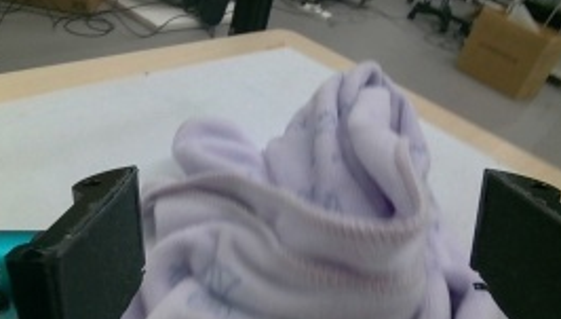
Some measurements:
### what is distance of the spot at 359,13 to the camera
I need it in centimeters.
328.4 centimeters

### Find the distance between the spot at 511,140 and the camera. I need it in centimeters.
213.0 centimeters

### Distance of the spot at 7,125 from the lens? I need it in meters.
0.282 meters

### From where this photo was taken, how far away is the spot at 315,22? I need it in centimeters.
286.9 centimeters

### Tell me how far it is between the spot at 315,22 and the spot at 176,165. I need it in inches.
107.4 inches

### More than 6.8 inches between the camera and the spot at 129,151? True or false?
true

